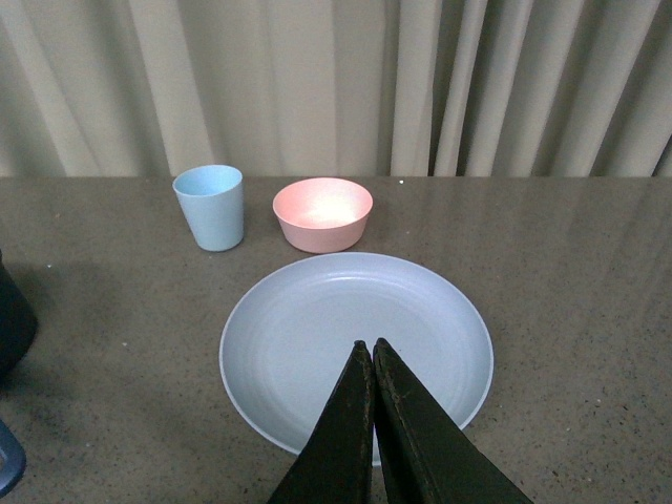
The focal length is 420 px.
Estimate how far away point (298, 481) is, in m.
0.060
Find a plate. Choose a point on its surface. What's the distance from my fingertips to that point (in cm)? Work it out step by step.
Where the fingertips would meet: at (369, 351), depth: about 10.0 cm
Plate: at (292, 330), depth: about 37.8 cm
Forward = object depth - fingertip depth = 37.8 - 10.0 = 27.8 cm
Right of the fingertips: about -4.8 cm
Down from the fingertips: about 4.4 cm
Distance = sqrt(forward^2 + right^2 + down^2) = sqrt(27.8^2 + (-4.8)^2 + 4.4^2) = 28.6 cm
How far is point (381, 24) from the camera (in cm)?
54.4
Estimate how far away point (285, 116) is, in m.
0.599
